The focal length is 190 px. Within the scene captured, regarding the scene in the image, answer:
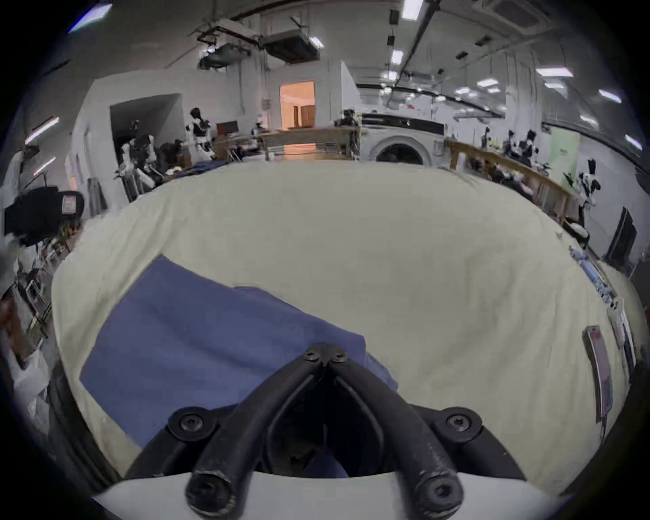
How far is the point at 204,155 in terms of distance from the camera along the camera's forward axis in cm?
280.8

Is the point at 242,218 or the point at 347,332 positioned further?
the point at 242,218

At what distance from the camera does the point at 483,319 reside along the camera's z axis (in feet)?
0.472

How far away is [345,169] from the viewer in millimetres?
628

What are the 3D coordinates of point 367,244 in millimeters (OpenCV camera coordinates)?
(55, -21, 247)

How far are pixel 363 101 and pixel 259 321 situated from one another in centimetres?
828.3

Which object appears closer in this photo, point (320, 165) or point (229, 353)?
point (229, 353)

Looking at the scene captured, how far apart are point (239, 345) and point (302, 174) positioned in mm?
550

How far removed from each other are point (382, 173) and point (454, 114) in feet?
25.393

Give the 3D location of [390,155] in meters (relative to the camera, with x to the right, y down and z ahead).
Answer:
(0.459, -0.729, 1.166)

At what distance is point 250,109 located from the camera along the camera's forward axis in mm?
4332

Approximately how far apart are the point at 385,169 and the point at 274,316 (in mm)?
685

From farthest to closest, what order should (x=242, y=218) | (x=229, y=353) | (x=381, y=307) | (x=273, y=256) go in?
(x=242, y=218), (x=273, y=256), (x=381, y=307), (x=229, y=353)

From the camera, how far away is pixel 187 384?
10.9cm

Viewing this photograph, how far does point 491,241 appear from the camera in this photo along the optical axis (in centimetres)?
25.3

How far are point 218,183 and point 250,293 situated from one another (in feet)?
1.919

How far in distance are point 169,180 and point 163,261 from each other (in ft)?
10.176

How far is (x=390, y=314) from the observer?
6.33 inches

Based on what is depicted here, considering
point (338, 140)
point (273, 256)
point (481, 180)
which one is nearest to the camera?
point (273, 256)

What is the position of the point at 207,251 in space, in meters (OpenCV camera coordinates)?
(-0.170, -0.013, 0.245)

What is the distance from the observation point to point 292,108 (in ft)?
16.484

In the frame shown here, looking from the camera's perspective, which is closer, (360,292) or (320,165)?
(360,292)

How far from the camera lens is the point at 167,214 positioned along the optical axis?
0.389 m
